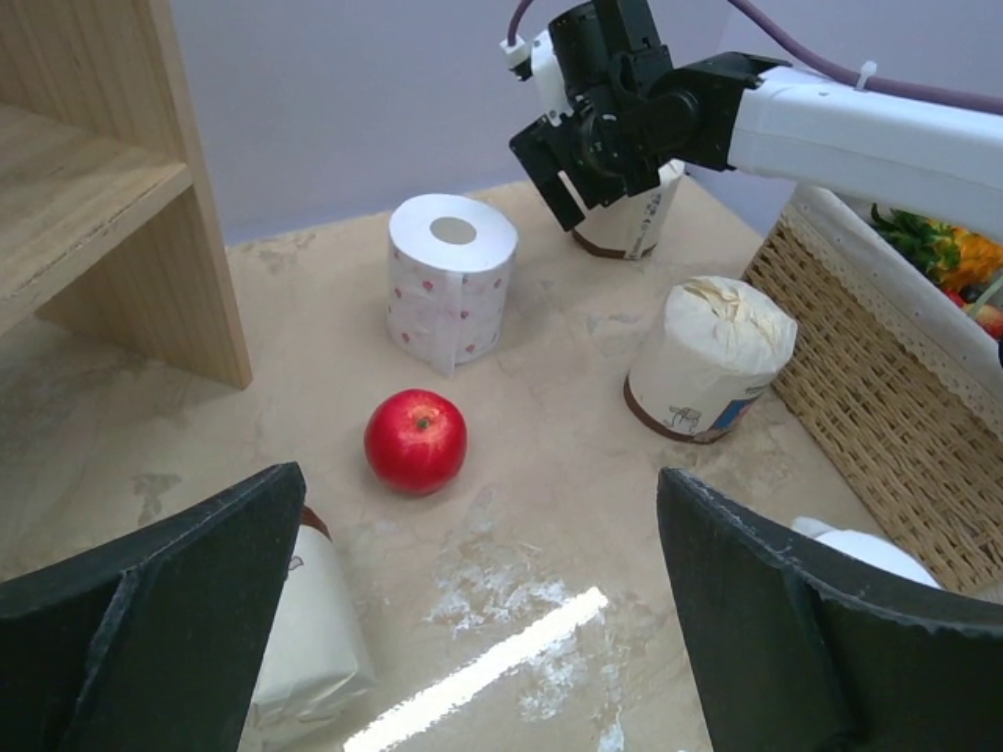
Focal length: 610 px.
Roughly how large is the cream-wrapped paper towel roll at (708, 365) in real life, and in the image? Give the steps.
True size ≈ 14.7 cm
Edge pixels: (672, 437), (750, 287)
Apparent size = √((750 - 672)² + (437 - 287)²) = 169 px
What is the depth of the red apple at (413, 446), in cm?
44.9
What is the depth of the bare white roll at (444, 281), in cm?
54.1
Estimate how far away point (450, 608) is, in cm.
42.9
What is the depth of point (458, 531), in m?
0.467
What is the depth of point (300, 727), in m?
0.336
